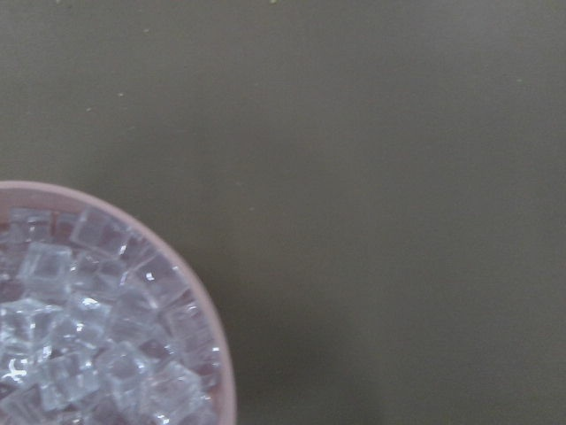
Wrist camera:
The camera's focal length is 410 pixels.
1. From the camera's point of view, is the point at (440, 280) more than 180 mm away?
yes
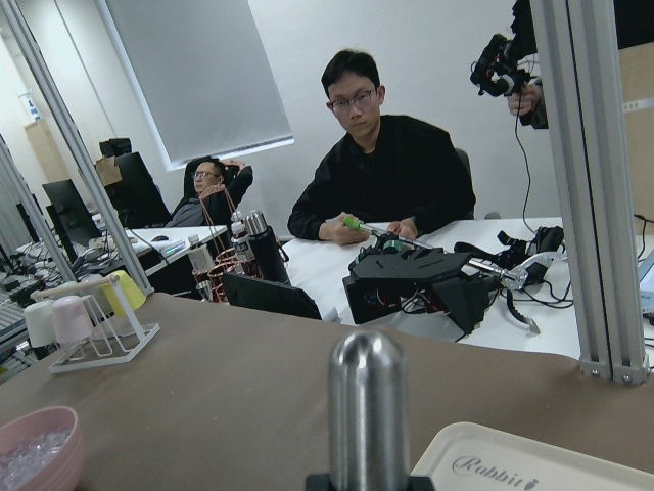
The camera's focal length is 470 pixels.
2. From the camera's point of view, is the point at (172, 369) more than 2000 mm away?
no
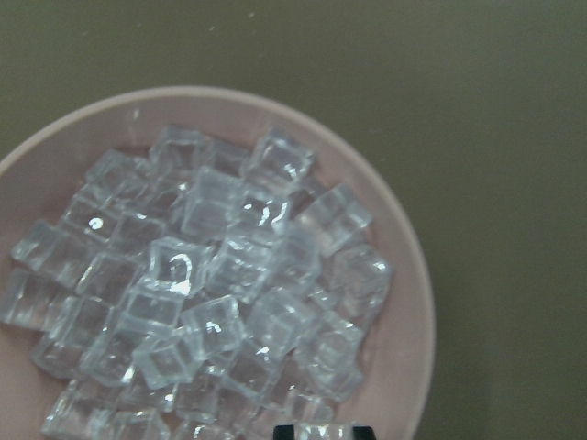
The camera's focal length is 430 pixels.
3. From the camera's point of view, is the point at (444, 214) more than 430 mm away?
no
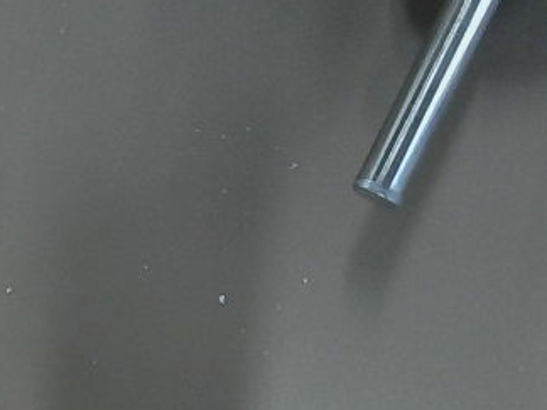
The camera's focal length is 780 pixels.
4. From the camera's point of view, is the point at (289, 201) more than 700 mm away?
no
